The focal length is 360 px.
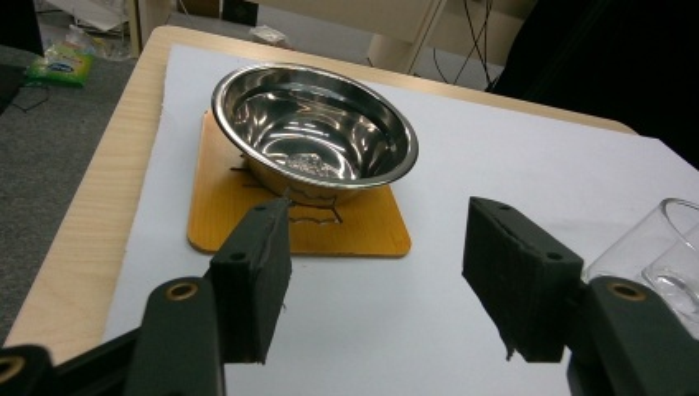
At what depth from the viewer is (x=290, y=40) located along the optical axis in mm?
2111

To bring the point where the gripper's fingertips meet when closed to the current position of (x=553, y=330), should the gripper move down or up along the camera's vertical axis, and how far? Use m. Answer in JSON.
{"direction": "down", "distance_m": 0.020}

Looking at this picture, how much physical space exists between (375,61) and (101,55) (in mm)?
1402

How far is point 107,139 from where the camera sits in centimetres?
26.0

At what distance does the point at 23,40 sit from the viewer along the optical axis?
3.434 ft

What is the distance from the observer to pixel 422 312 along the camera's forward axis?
0.211 metres

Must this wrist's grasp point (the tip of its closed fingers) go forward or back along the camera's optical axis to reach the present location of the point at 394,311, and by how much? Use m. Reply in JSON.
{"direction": "forward", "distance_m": 0.093}

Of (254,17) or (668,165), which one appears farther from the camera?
(254,17)

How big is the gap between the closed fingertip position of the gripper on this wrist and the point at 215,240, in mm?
122

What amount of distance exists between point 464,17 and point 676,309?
1.721 meters

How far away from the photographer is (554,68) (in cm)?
142.7

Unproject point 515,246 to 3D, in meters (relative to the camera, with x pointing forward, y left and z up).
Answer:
(0.079, -0.037, -0.011)

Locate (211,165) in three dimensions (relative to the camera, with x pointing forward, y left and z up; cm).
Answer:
(24.0, 9.2, 2.2)

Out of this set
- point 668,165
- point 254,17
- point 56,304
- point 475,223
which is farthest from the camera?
point 254,17

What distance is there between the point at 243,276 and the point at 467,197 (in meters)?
0.270

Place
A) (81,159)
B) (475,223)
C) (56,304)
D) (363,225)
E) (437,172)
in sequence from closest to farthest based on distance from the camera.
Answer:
1. (475,223)
2. (56,304)
3. (363,225)
4. (437,172)
5. (81,159)

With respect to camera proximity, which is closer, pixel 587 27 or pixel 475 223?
pixel 475 223

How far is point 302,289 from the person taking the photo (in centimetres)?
19.8

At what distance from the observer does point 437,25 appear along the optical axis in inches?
65.33

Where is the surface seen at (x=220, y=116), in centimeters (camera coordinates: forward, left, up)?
(20.4, 7.3, 4.7)

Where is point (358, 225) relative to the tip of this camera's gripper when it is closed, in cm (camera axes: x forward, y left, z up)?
(12.7, 0.3, -1.0)

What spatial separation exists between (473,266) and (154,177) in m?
0.203

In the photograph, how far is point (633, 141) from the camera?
1.810 feet

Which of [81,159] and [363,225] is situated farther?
[81,159]

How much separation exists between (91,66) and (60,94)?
0.222 m

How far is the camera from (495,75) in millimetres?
2193

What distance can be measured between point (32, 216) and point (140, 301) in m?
0.967
